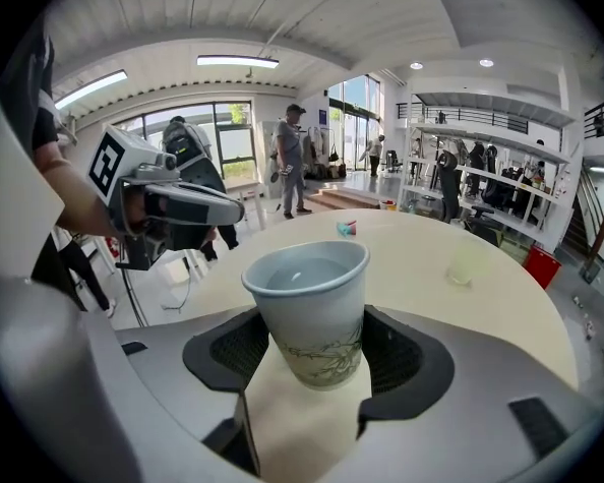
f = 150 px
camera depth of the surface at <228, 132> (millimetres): 3162
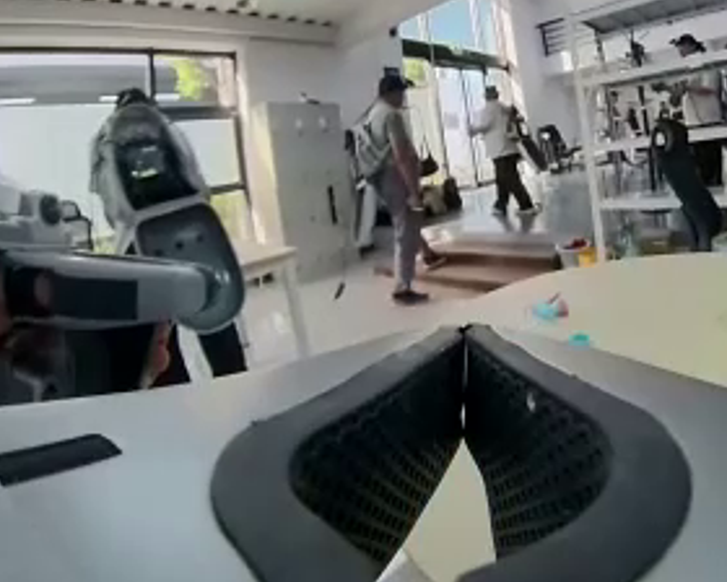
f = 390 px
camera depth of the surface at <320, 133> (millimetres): 4020
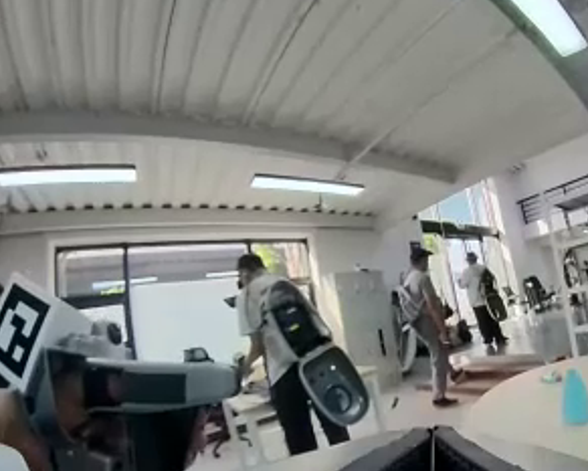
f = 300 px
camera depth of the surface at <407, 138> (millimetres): 3043
